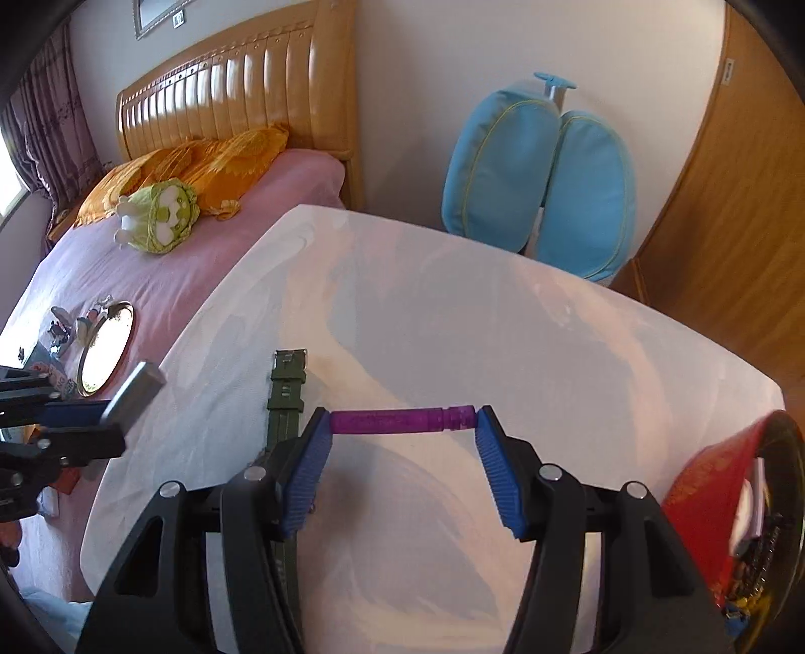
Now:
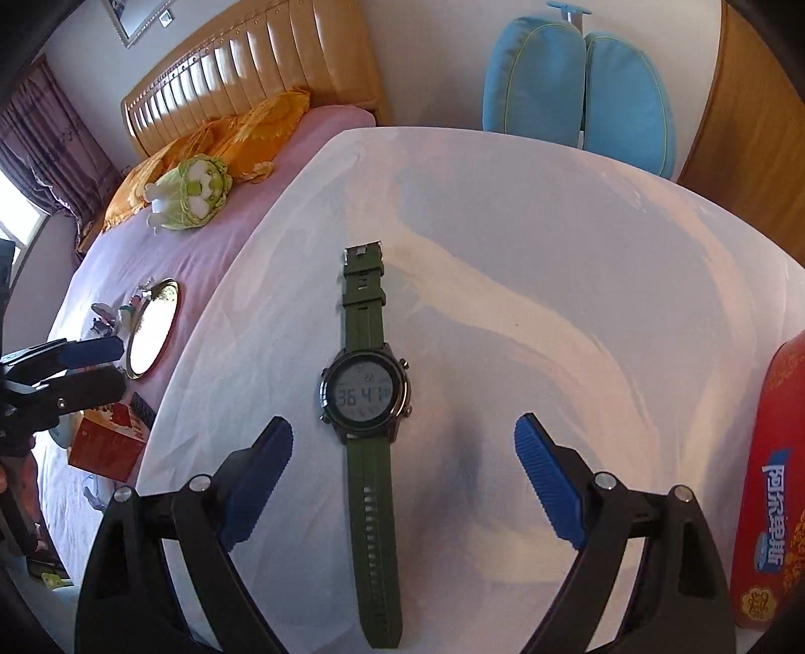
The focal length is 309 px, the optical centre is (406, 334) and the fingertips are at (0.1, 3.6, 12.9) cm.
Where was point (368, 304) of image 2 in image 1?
[288, 411]
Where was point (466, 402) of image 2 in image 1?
[358, 509]
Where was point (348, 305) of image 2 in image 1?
[271, 409]
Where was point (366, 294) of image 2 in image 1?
[287, 401]
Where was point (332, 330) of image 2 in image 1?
[258, 427]
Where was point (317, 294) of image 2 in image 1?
[248, 389]
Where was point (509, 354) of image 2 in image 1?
[402, 472]
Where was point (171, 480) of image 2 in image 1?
[120, 524]
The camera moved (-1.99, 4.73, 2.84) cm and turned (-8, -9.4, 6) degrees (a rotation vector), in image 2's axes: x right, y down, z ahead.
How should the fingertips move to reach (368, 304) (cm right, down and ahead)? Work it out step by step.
Same point in image 1: (288, 411)
Lens distortion: too large to triangulate
Depth by eye ≈ 17.6 cm
Right of the camera = (x − centre x) × depth ÷ focal length = (368 − 406) × 17.6 ÷ 309 = -2.2 cm
Down from the camera = (y − centre y) × depth ÷ focal length = (304 − 334) × 17.6 ÷ 309 = -1.7 cm
Offset = (right, down, depth) − fingertips = (-2.2, -1.7, 17.6) − (0.1, 3.6, 12.9) = (-2.3, -5.3, 4.7) cm
Between the fingers? no
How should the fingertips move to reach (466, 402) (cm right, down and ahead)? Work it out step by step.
Same point in image 1: (358, 509)
Lens distortion: too large to triangulate
Depth by eye ≈ 14.9 cm
Right of the camera ≈ 3.0 cm
Down from the camera ≈ 3.4 cm
Offset = (right, down, depth) − fingertips = (3.0, 3.4, 14.9) − (0.1, 3.6, 12.9) = (2.9, -0.2, 2.0) cm
Between the fingers? no
